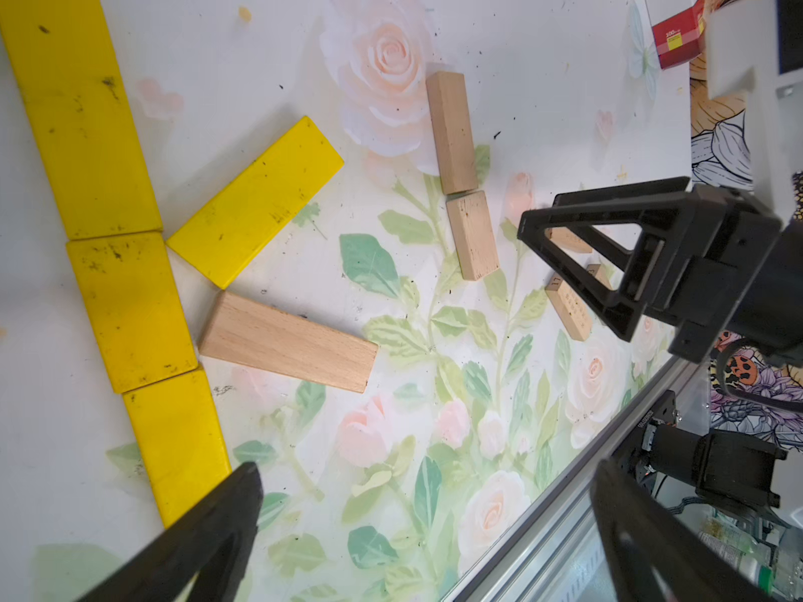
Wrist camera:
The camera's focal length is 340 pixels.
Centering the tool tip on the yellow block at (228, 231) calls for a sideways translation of 94mm to the left.
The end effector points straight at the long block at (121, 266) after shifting 125mm to the left and 35mm up.
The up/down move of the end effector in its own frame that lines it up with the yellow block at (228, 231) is 40mm up.
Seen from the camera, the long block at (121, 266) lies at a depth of 137mm.
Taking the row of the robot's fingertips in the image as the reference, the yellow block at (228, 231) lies above it.
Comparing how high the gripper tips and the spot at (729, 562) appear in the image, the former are higher.
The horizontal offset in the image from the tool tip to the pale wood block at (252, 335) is 88mm to the left.
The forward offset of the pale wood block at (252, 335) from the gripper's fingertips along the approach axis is 77mm.
